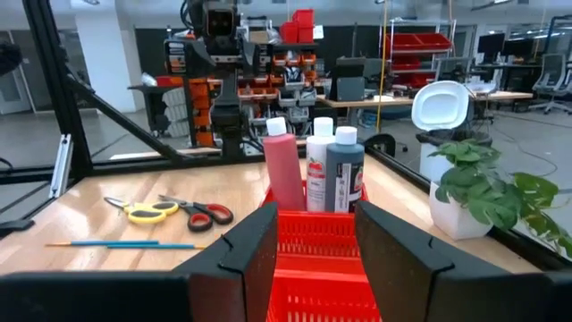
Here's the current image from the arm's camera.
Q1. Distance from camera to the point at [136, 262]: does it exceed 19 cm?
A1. yes

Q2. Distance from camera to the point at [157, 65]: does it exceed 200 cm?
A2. yes

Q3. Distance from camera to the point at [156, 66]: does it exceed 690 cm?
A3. no

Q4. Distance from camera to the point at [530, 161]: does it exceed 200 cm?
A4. yes

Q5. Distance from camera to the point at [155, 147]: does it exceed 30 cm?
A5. yes

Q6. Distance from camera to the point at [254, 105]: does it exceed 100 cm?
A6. yes

